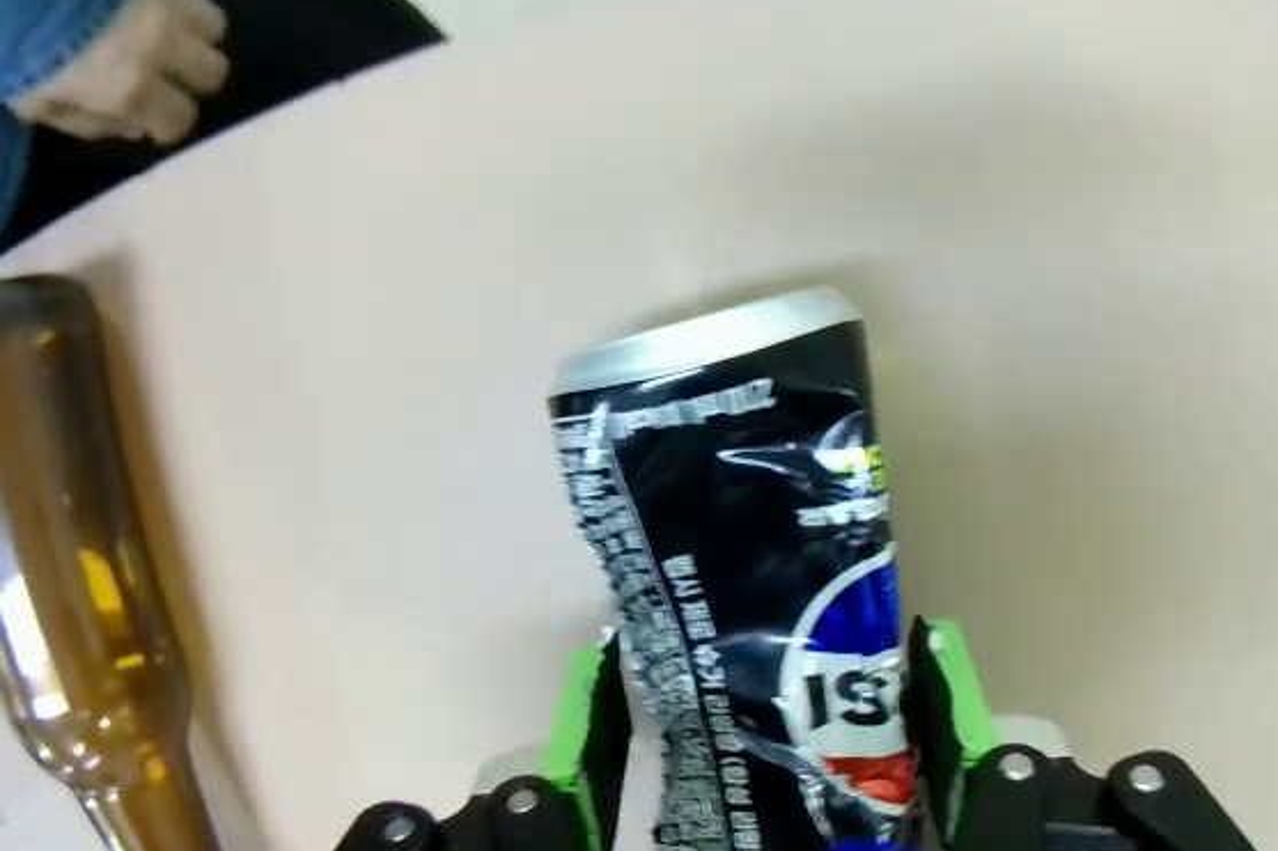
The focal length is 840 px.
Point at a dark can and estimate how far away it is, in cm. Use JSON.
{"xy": [717, 439], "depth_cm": 11.3}
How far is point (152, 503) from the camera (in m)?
0.209
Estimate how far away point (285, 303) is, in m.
0.186
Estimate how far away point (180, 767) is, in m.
0.195
